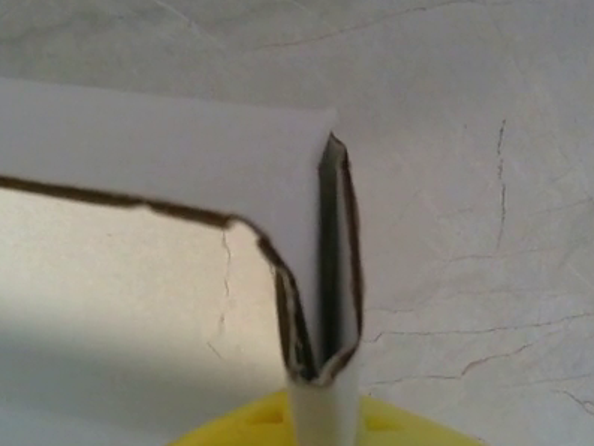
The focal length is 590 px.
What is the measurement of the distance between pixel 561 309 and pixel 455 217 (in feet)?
0.180

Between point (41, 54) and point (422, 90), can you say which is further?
point (422, 90)

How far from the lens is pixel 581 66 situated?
8.30 inches

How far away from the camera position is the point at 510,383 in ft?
0.700

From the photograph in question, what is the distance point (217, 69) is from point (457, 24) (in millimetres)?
85

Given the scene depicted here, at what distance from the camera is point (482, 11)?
0.203m

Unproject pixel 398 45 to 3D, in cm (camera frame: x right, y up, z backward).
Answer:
(3.5, 6.1, -19.8)

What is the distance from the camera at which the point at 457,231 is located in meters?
0.206

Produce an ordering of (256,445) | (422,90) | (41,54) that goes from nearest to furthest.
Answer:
(256,445)
(41,54)
(422,90)

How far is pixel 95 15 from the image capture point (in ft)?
0.594

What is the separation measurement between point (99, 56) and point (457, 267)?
5.43 inches

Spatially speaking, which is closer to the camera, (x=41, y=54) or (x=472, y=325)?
(x=41, y=54)

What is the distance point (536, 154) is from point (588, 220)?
0.033 m

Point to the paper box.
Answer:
(331, 291)

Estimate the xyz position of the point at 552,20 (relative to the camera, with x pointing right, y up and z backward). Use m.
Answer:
(0.093, 0.074, -0.208)

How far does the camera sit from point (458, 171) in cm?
20.5

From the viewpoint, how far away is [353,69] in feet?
0.643

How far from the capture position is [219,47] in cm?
18.8
